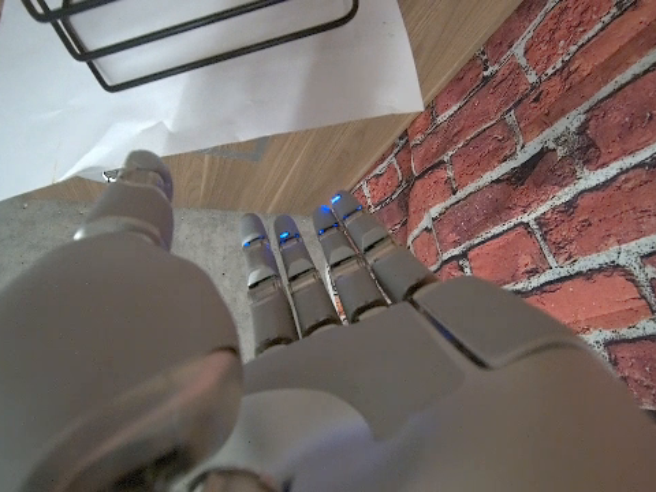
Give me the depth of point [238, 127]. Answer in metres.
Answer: Close to 0.183 metres.
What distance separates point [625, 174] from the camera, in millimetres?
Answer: It's 301 millimetres away.
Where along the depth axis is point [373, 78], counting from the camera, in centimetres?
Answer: About 17.8 centimetres from the camera.
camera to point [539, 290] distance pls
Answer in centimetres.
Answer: It's 36.2 centimetres away.
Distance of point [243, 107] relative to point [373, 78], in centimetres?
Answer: Estimated: 7.8 centimetres.
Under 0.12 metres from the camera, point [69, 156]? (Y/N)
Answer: N
